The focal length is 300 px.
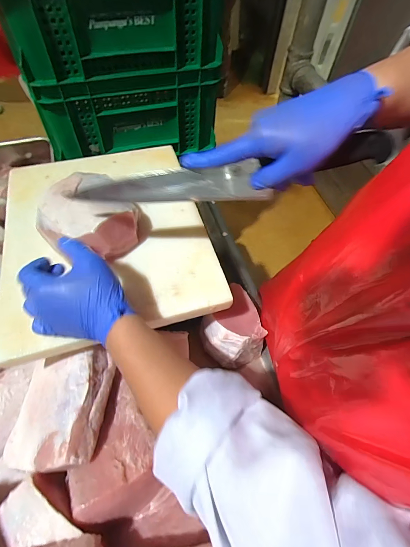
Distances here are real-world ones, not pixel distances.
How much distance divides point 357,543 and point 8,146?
4.551 ft

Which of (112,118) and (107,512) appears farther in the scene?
(112,118)

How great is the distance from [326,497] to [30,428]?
1.194ft

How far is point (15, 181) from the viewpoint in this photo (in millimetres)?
507

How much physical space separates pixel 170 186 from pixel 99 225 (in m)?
0.12

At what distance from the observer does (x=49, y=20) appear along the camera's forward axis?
623 millimetres

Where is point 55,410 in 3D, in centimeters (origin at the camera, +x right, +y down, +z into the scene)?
(-18.8, 17.2, 37.6)

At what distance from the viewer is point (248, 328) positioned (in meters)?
0.49

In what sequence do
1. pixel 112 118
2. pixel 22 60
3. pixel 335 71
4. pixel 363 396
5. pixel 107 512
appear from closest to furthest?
pixel 363 396
pixel 107 512
pixel 22 60
pixel 112 118
pixel 335 71

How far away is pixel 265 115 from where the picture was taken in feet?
0.97

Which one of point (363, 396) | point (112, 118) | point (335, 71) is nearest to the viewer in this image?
point (363, 396)

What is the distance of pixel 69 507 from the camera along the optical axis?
1.121ft

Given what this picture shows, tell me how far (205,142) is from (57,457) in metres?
0.96

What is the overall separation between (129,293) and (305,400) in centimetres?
24.9

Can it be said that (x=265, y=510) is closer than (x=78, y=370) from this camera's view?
Yes

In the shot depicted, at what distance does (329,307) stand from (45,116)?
86.4 centimetres

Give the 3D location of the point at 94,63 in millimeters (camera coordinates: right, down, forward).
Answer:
(-265, -500, 716)

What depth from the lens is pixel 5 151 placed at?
3.689 ft

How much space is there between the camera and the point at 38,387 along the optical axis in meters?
0.42

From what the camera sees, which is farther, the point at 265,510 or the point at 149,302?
the point at 149,302

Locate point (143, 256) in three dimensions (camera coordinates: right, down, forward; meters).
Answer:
(-0.092, -0.025, 0.446)

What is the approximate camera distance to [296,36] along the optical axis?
5.005ft

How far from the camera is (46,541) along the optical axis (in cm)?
31.7
